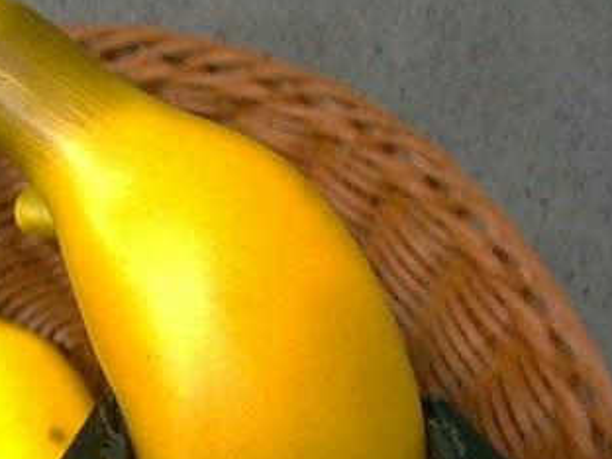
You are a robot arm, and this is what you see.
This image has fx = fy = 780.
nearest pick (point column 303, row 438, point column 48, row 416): point column 303, row 438
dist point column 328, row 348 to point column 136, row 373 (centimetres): 2.1
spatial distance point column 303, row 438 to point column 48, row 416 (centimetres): 11.4
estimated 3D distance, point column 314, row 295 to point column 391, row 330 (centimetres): 1.3
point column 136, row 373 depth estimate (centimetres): 8.4
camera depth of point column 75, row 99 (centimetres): 9.5
